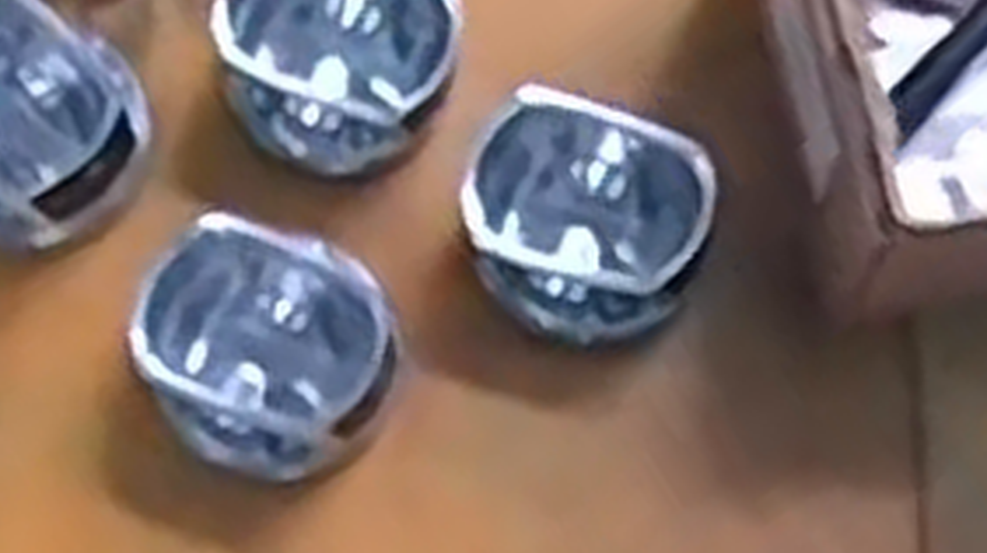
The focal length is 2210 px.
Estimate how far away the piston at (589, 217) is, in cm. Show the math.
Opposite edges: (463, 174), (701, 264)
True span ≈ 8.0 cm
Apparent span = √((701 − 463)² + (264 − 174)²) = 254 px
Depth = focal length × true span / apparent span = 2210 × 8.0 / 254 = 69.6 cm
